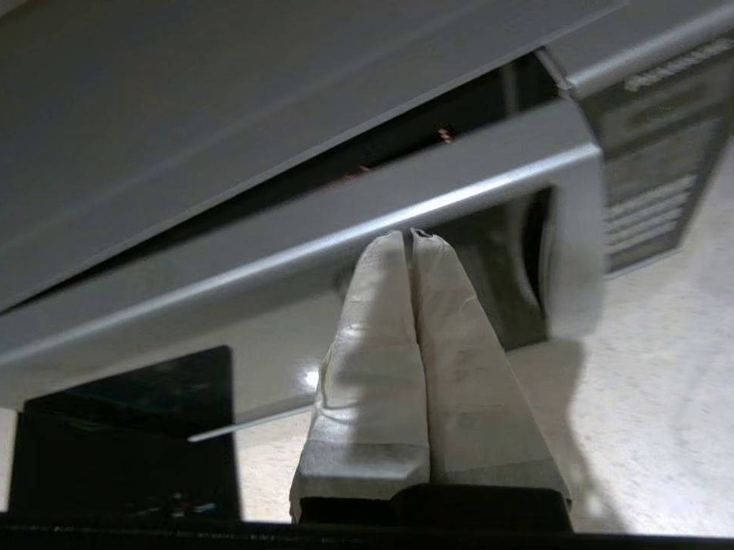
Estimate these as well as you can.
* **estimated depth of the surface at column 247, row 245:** 23 cm.
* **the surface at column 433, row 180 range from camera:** 21 cm.
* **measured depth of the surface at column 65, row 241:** 27 cm.
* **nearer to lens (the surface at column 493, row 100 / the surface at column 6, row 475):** The surface at column 493, row 100.
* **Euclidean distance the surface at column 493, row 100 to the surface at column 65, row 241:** 24 cm.
